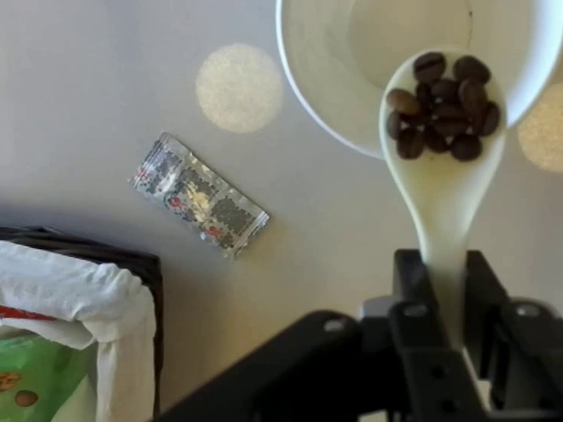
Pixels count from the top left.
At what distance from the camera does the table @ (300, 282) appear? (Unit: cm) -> 32.8 centimeters.
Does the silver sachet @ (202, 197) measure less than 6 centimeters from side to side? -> yes
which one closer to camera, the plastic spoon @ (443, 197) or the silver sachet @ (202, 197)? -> The plastic spoon.
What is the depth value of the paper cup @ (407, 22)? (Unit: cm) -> Looks like 27.1 centimeters.
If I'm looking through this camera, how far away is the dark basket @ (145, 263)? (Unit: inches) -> About 12.2 inches.
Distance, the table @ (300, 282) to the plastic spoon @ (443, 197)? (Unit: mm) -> Best guess: 183 millimeters.
